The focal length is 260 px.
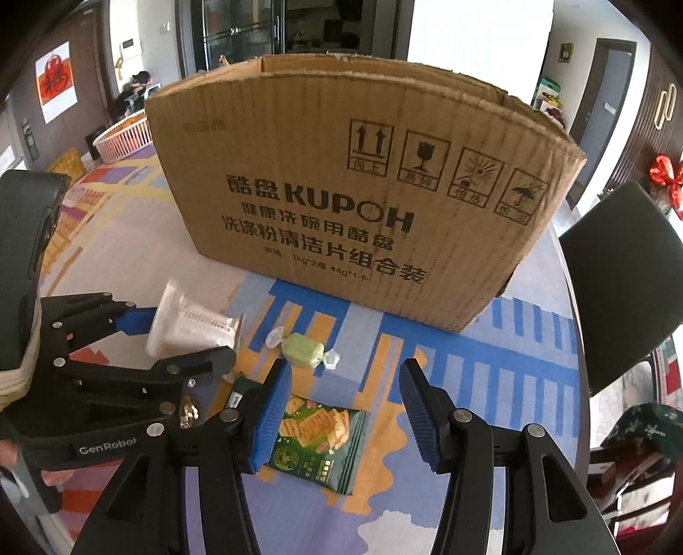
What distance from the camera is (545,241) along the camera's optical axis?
254 mm

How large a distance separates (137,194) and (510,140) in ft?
1.431

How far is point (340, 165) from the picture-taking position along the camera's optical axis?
0.101m

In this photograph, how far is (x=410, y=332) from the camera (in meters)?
0.181

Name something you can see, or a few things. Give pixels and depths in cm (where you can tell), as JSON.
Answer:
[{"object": "pink basket", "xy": [124, 141]}, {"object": "patterned cloth", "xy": [491, 367], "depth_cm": 16.5}, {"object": "black chair", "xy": [619, 290]}, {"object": "pale green wrapped candy", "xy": [303, 350], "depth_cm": 16.0}, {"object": "green cracker packet", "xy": [320, 444], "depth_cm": 12.7}]

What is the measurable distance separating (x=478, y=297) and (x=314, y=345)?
102mm

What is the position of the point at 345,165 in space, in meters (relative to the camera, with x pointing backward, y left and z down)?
(-0.100, 0.000, -0.053)

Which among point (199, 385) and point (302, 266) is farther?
point (302, 266)

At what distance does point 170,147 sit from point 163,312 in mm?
100

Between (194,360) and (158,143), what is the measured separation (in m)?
0.134

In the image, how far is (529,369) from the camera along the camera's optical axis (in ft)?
0.536

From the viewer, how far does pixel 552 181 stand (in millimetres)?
69

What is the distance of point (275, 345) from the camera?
167mm

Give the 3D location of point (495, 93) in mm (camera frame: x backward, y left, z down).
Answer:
(-138, -120, -160)

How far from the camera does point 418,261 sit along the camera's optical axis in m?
0.132

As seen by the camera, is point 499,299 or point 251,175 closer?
point 251,175

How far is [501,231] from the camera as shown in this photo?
97 mm
